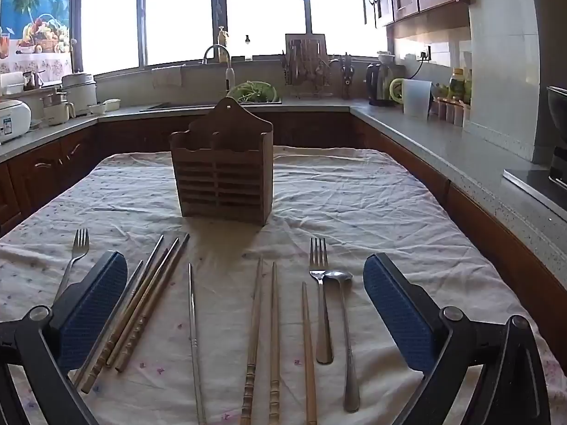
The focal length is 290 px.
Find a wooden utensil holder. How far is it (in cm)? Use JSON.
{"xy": [223, 157], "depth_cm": 40.6}
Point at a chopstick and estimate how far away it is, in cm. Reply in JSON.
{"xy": [256, 309], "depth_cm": 26.3}
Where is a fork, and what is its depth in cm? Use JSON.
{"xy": [318, 246], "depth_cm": 34.7}
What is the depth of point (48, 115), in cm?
139.6
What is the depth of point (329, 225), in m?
0.404
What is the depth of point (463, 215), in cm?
41.6
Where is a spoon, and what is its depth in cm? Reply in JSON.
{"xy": [351, 398], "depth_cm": 15.3}
